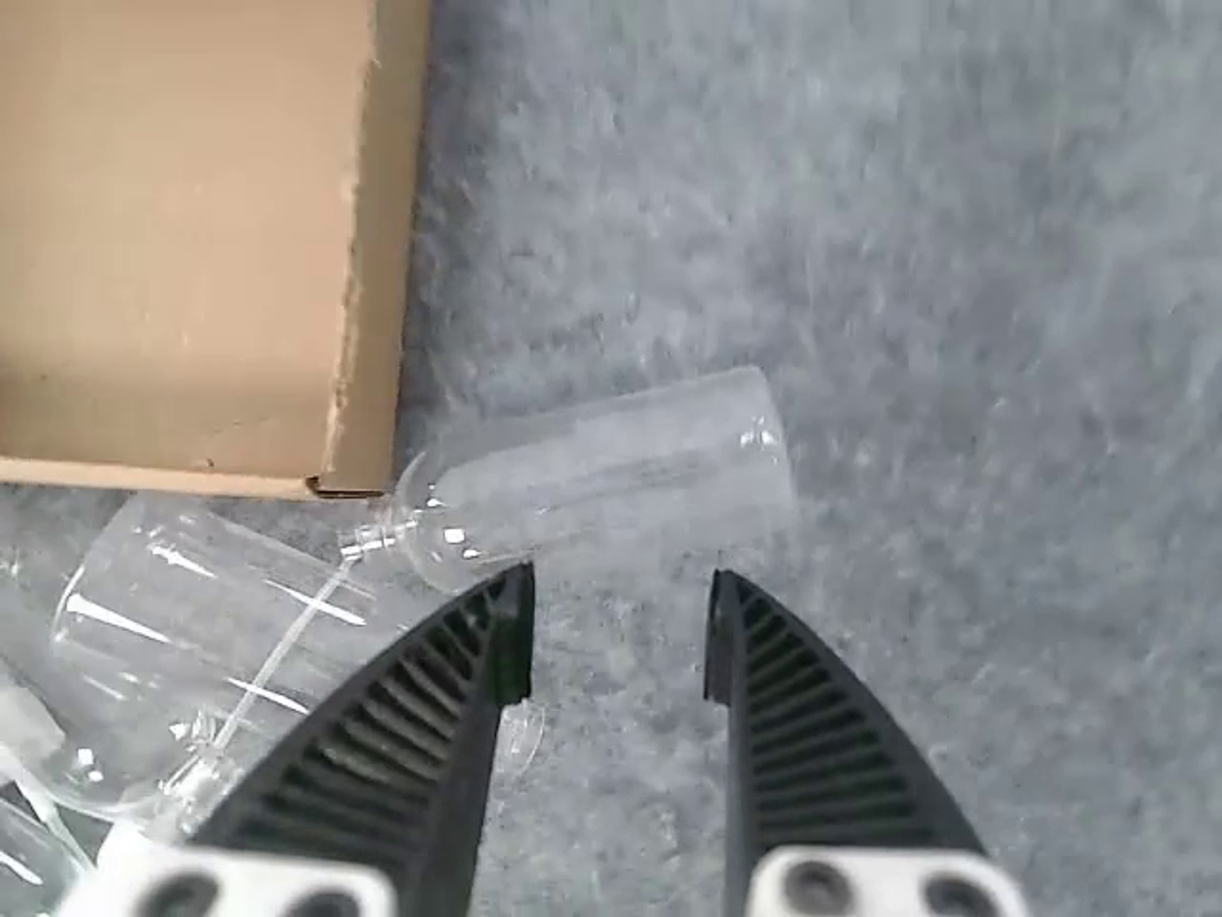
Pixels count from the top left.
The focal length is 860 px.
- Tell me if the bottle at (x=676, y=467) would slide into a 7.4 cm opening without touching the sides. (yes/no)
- yes
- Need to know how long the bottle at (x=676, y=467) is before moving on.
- That's around 12.8 cm.
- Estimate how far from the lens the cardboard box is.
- 26.3 cm.
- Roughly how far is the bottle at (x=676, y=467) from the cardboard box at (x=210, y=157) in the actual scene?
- 17.0 cm
